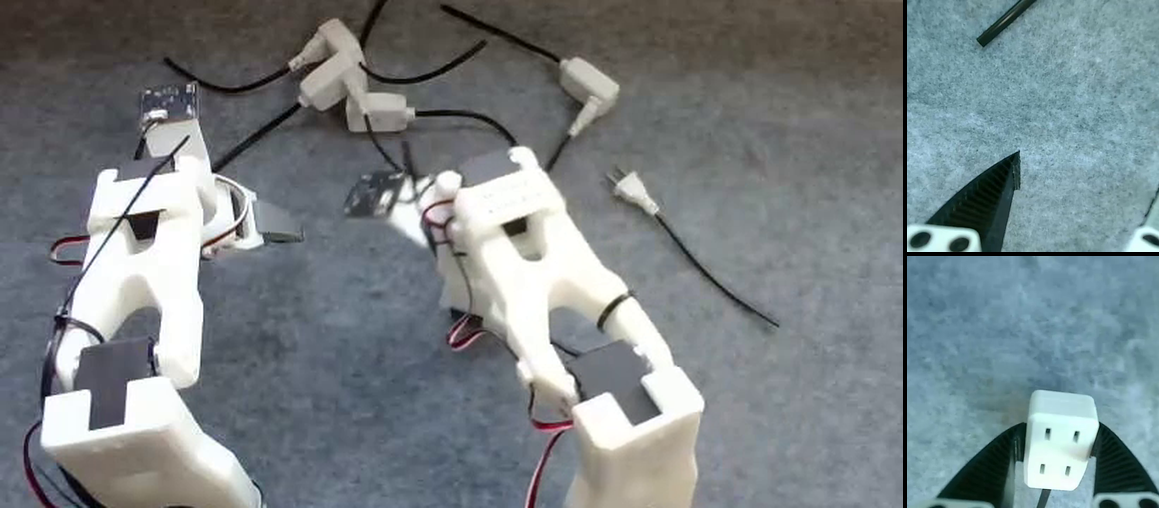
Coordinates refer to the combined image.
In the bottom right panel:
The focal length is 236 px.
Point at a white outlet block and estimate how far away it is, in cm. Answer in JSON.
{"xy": [1062, 429], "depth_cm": 10.8}
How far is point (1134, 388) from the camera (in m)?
0.129
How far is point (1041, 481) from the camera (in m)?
0.126
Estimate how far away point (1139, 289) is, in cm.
10.6
